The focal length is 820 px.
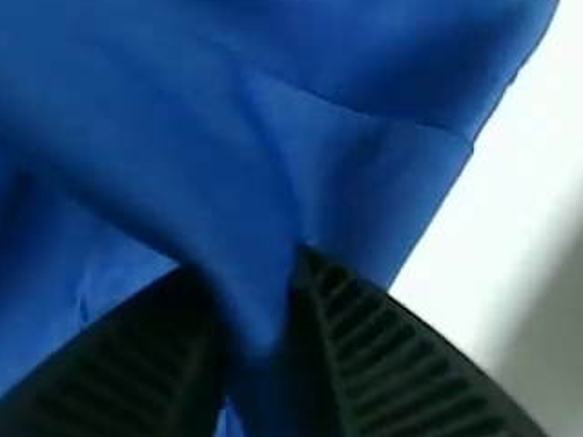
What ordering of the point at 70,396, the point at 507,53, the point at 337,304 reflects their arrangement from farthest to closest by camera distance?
the point at 507,53
the point at 337,304
the point at 70,396

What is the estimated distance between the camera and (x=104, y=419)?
9.5 cm

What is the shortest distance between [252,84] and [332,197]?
28 mm

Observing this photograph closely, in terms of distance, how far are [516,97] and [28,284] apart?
11.0 cm

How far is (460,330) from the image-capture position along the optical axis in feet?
0.620

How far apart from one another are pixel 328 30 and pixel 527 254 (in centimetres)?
7.0

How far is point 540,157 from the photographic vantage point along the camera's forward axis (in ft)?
0.602

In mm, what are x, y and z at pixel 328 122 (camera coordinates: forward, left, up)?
(166, -8, 19)

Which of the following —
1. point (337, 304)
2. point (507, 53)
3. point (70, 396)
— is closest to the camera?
point (70, 396)

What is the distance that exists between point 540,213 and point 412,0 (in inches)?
2.30

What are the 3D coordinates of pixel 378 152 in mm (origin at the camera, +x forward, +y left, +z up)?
(167, -18, 14)

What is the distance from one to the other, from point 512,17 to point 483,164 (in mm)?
34

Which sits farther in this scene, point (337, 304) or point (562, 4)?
point (562, 4)

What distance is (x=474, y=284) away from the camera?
0.187 m

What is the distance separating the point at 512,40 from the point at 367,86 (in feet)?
0.103

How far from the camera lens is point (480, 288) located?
0.188 m

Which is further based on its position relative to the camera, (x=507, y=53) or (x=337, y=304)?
(x=507, y=53)

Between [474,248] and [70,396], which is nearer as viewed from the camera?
[70,396]

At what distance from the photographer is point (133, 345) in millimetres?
109

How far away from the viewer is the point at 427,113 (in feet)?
0.546

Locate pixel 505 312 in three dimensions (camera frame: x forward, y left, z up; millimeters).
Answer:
(189, -49, -21)

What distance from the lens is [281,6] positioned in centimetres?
16.0

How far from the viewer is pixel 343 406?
9.6 cm
